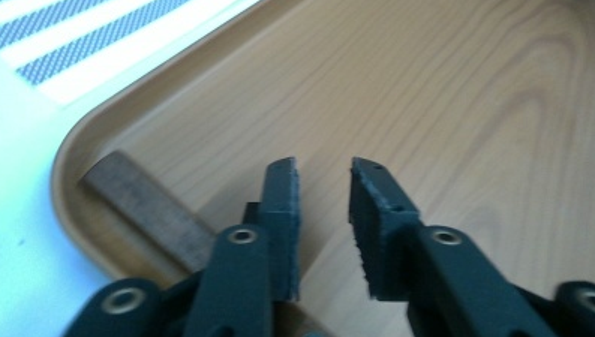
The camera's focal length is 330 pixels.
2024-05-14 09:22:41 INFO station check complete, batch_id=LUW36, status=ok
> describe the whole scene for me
two dark gripper jaws with round metal fasteners reach in from the bottom over a light brown tray with a wood-grain pattern. a dark brownish bar lies in the tray near its rounded corner, partly hidden behind the left jaw. outside the tray there's a pale bluish surface, with white and grey-blue stripes in the top left.
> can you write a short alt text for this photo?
a dark robot gripper with its jaws open over a wood-grain tray holding a dark brownish bar.
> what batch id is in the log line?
the batch id is LUW36.
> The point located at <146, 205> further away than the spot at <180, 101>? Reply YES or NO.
NO
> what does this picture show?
it shows a close-up from a gripper's camera, with two dark jaws above a light wood-look tray that has a dark, flat bar lying along its edge.
